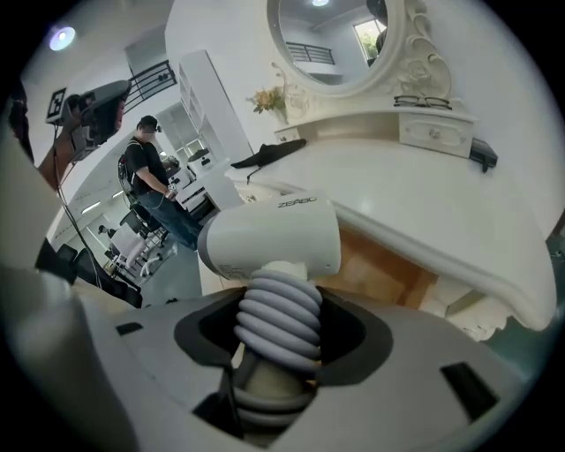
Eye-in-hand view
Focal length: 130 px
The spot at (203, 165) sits 6.7 ft from the camera.
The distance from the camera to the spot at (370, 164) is 0.7 ft.
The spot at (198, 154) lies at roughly 6.5 ft from the camera.
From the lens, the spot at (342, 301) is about 0.2 ft away.
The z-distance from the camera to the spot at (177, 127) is 8.7 ft.
